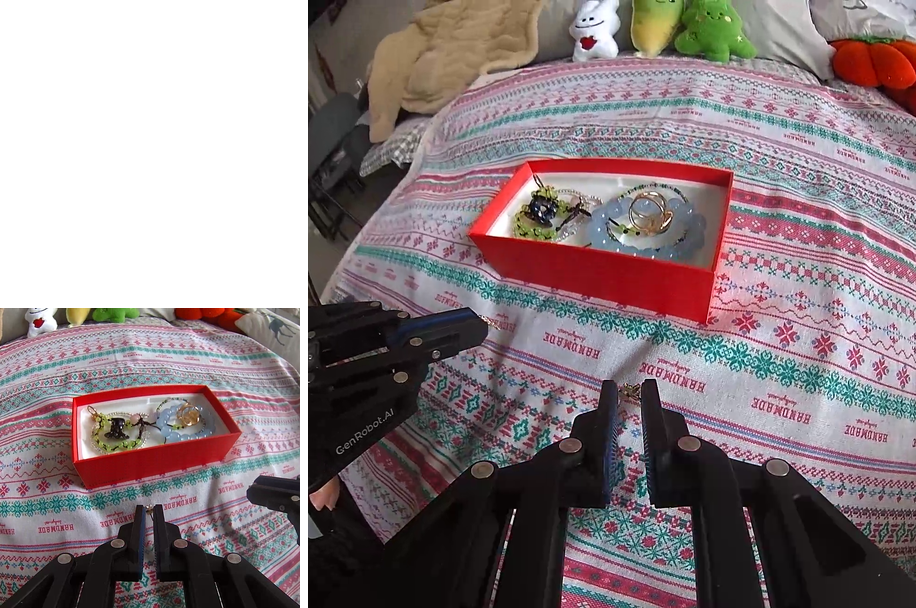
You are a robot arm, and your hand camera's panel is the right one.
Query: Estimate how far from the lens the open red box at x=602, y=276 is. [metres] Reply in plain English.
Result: Along the camera's viewing axis, the open red box at x=602, y=276 is 0.184 metres out.
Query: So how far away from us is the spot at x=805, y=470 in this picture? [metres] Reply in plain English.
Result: The spot at x=805, y=470 sits 0.123 metres from the camera.
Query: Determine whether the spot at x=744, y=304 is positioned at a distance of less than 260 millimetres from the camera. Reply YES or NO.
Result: YES.
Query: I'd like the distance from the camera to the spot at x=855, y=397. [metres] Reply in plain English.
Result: The camera is separated from the spot at x=855, y=397 by 0.132 metres.
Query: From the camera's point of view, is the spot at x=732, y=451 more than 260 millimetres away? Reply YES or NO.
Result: NO.
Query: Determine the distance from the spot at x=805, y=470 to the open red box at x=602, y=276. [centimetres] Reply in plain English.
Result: Measured point to point, the spot at x=805, y=470 and the open red box at x=602, y=276 are 18.1 centimetres apart.
